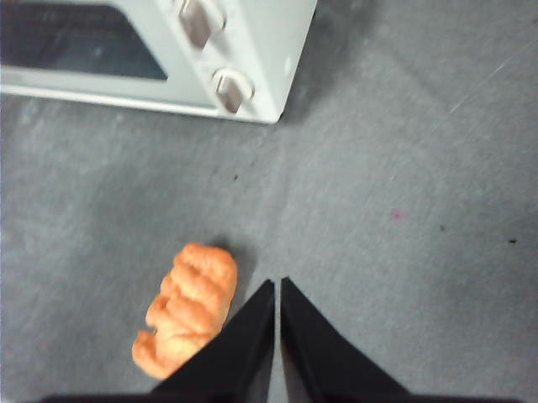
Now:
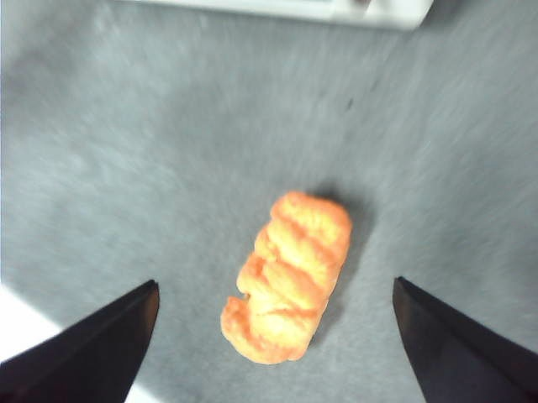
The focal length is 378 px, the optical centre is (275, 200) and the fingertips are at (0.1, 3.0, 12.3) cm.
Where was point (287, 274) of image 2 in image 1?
[185, 306]
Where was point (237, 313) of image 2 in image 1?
[145, 342]
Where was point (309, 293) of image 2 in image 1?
[203, 318]
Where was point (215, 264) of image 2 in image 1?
[128, 311]
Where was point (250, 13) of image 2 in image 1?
[157, 110]
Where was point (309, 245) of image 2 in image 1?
[202, 280]
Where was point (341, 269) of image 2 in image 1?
[232, 300]
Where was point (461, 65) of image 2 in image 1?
[309, 148]
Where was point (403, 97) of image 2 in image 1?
[272, 171]
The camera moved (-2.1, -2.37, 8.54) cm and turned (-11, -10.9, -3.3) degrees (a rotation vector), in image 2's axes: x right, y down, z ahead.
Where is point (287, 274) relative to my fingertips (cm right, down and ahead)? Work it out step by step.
Same point in image 1: (185, 306)
Lens distortion: small
With the camera's turn undone = (185, 306) rotated by (11, 10.9, 3.3) degrees = (257, 226)
Disparity in y = 226 − 274 = -48 px
Pixels from centre = 226 − 200 = 26 px
Depth = (focal length × move down − pixels from centre × move ahead) ÷ disparity = (378 × (-2.37) − 26 × 8.54) ÷ (-48) = (-895.86 − 222.04) ÷ (-48) = -1117.9 ÷ (-48) = 23.3 cm
Right of the camera = (x − centre x) × depth ÷ focal length = (287 − 275) × 23.3 ÷ 378 = 0.7 cm
Down from the camera = (y − centre y) × depth ÷ focal length = (274 − 200) × 23.3 ÷ 378 = 4.6 cm
From the fingertips = (right, down, depth) − fingertips = (0.7, 4.6, 23.3) − (0.1, 3.0, 12.3) = (0.6, 1.6, 11.0) cm
If I closed now, would that point be between the fingertips? no
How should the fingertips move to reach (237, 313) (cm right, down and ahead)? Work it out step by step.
Same point in image 1: (145, 342)
Lens distortion: small
With the camera's turn undone = (145, 342) rotated by (11, 10.9, 3.3) degrees = (221, 254)
Disparity in y = 254 − 313 = -59 px
Pixels from centre = 254 − 200 = 54 px
Depth = (focal length × move down − pixels from centre × move ahead) ÷ disparity = (378 × (-2.37) − 54 × 8.54) ÷ (-59) = (-895.86 − 461.16) ÷ (-59) = -1357.02 ÷ (-59) = 23.0 cm
Right of the camera = (x − centre x) × depth ÷ focal length = (237 − 275) × 23.0 ÷ 378 = -2.3 cm
Down from the camera = (y − centre y) × depth ÷ focal length = (313 − 200) × 23.0 ÷ 378 = 6.9 cm
From the fingertips = (right, down, depth) − fingertips = (-2.3, 6.9, 23.0) − (0.1, 3.0, 12.3) = (-2.4, 3.9, 10.7) cm
If I closed now, would that point be between the fingertips? no
